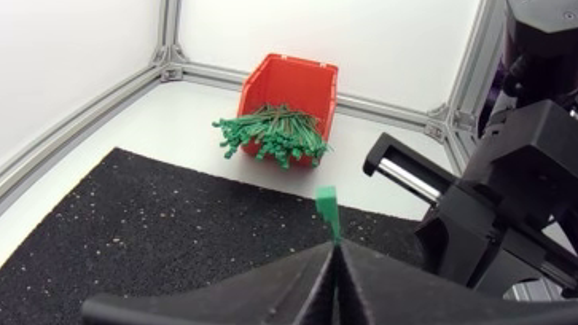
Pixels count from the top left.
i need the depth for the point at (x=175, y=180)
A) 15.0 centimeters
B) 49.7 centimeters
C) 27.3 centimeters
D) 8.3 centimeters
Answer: B
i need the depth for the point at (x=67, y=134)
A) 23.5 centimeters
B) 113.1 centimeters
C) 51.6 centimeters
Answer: C
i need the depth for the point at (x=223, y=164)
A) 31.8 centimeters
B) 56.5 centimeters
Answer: B
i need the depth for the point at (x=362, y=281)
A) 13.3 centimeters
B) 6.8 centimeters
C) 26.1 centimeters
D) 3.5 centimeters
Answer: B
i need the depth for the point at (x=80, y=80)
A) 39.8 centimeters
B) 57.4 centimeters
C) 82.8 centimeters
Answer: B
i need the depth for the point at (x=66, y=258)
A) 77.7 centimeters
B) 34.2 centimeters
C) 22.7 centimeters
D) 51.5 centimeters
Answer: B
